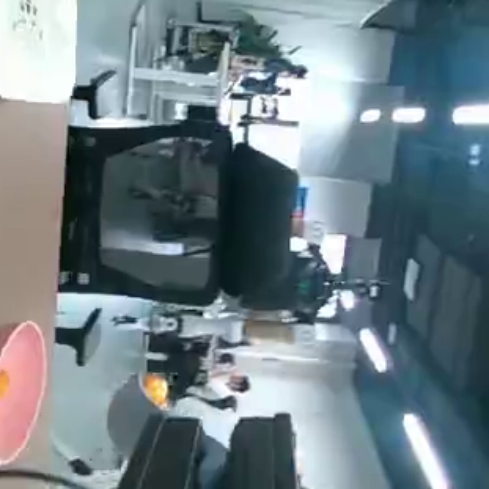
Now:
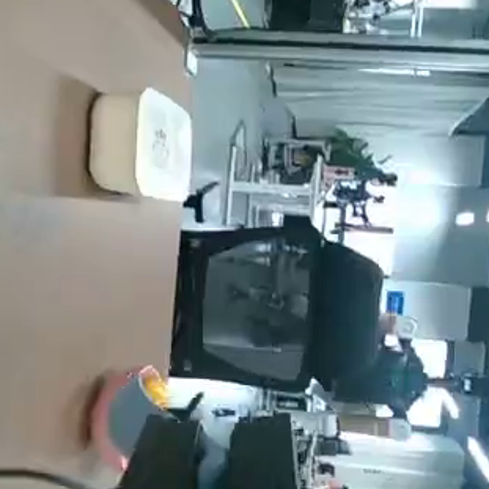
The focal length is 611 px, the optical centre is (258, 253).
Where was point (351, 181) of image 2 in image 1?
[260, 72]
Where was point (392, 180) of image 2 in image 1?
[301, 72]
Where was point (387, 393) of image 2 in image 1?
[294, 300]
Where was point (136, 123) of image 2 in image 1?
out of view
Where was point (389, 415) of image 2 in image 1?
[294, 321]
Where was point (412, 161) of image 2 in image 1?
[321, 53]
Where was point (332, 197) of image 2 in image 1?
[240, 88]
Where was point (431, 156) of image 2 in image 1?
[340, 49]
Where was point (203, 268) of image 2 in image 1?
[99, 170]
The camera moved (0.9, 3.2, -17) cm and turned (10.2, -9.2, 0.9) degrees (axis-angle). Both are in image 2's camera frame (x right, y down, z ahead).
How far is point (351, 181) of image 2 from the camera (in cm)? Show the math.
Match in image 1: (260, 72)
Lens distortion: small
With the camera's turn undone = (260, 72) rotated by (-10.2, 9.2, -0.9) degrees = (355, 183)
Parallax in x = 355 - 351 = 4 px, too small to triangulate
Depth by eye ≈ 599.7 cm
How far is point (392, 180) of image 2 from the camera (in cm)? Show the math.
Match in image 1: (301, 72)
Lens distortion: small
With the camera's turn undone = (301, 72) rotated by (-10.2, 9.2, -0.9) degrees = (396, 181)
Parallax in x = 396 - 392 = 4 px, too small to triangulate
Depth by eye ≈ 646.6 cm
